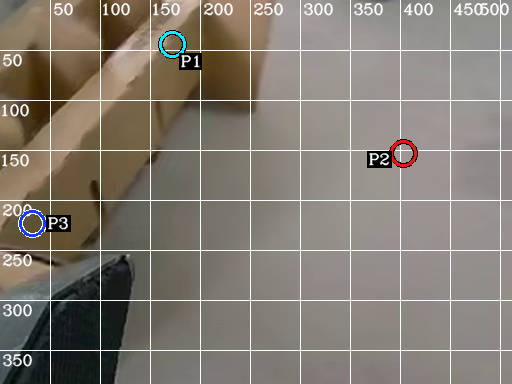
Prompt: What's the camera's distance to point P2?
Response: 256 mm.

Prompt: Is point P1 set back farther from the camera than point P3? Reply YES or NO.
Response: YES.

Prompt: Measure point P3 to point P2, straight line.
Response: 142 mm.

